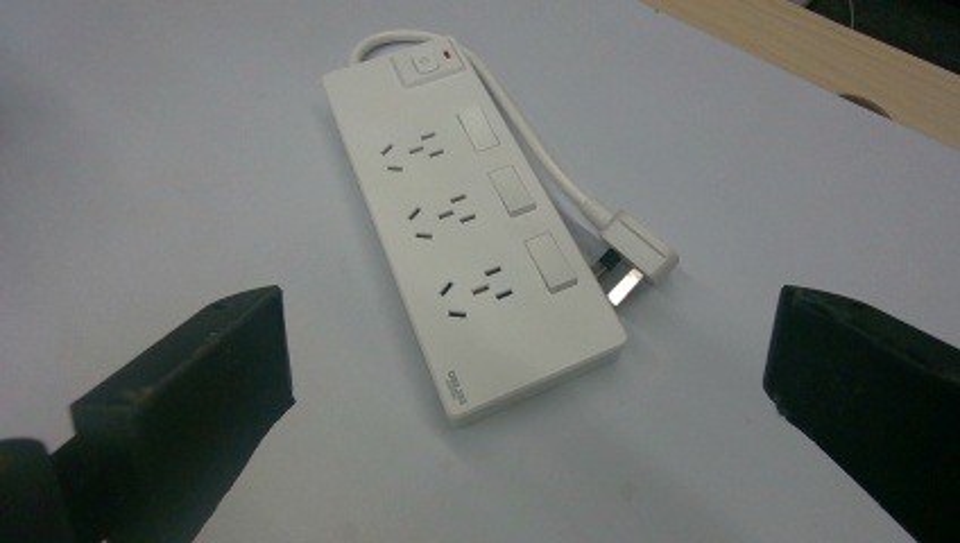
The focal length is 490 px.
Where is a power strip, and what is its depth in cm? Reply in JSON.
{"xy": [510, 313], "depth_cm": 22.2}
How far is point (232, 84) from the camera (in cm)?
32.5
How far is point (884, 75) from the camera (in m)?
0.32
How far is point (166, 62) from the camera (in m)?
0.34
